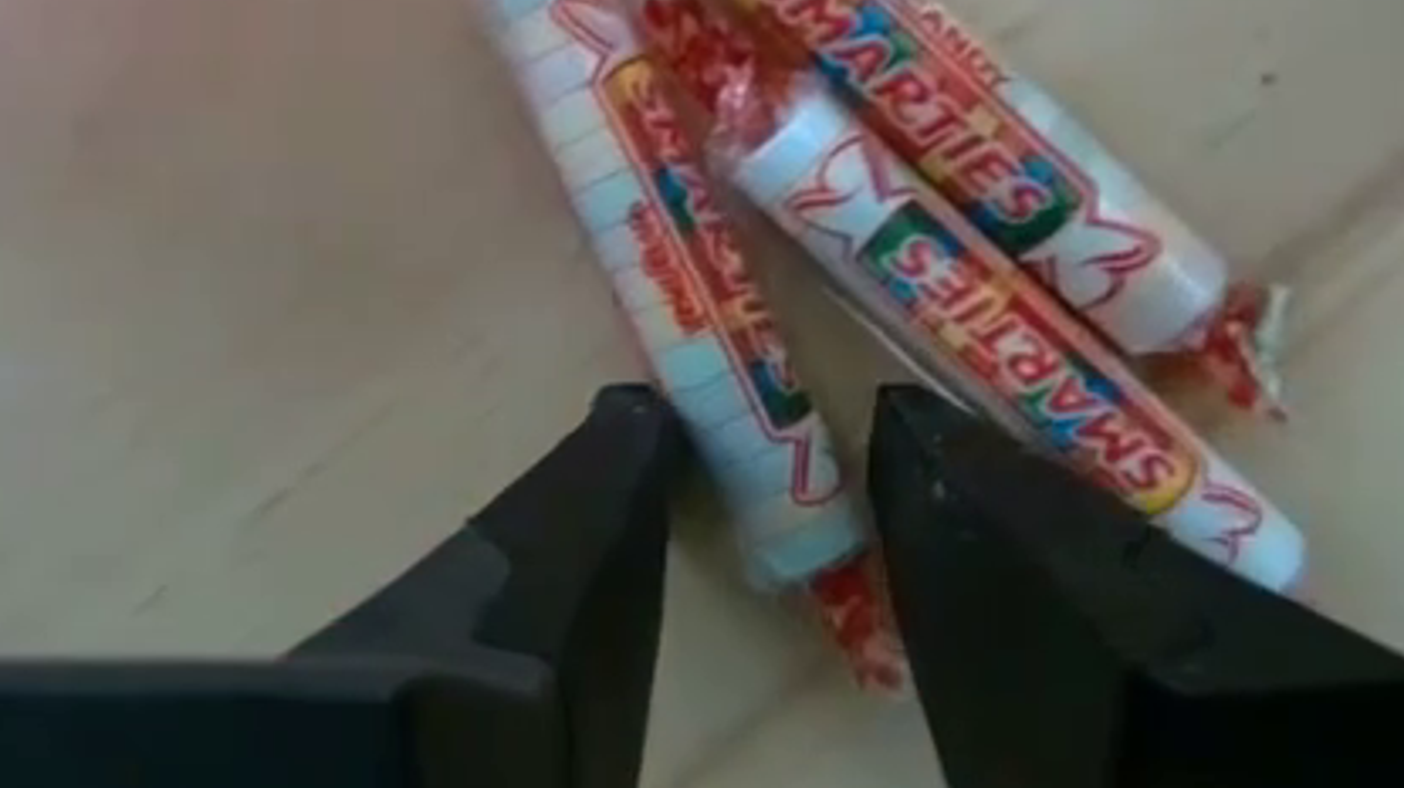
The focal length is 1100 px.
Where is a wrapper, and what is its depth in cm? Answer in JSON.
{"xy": [962, 116], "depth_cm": 9.5}
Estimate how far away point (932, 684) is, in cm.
8.9
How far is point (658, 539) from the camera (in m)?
0.089
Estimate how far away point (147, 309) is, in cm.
11.1
